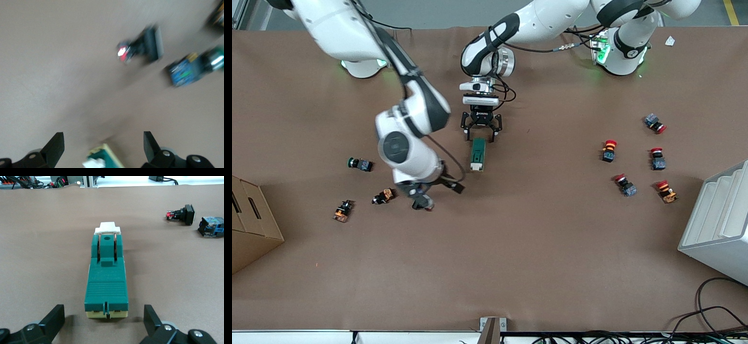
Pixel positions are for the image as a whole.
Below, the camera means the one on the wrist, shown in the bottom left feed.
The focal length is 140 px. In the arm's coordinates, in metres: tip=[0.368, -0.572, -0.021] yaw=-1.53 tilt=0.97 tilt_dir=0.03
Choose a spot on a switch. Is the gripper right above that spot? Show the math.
Switch: pixel (107, 277)
Spot straight below the gripper: (104, 312)
Offset right in the picture: about 0.004 m
Offset up in the picture: about 0.019 m
Picture right, in the arm's axes = (cos(yaw), sin(yaw)) = (cos(-1.53), sin(-1.53)) = (0.041, -0.999)
Picture up, in the arm's axes = (-sin(yaw), cos(yaw)) = (0.999, 0.041)
Move = offset right * picture right + offset up * picture up = 0.004 * (0.041, -0.999) + 0.019 * (0.999, 0.041) = (0.019, -0.003) m
Goal = tip + move = (0.368, -0.572) + (0.019, -0.003) = (0.387, -0.575) m
Distance to move = sqrt(0.019^2 + (-0.003)^2) = 0.019 m
Lined up (within 0.02 m)? 0.019 < 0.02, so yes
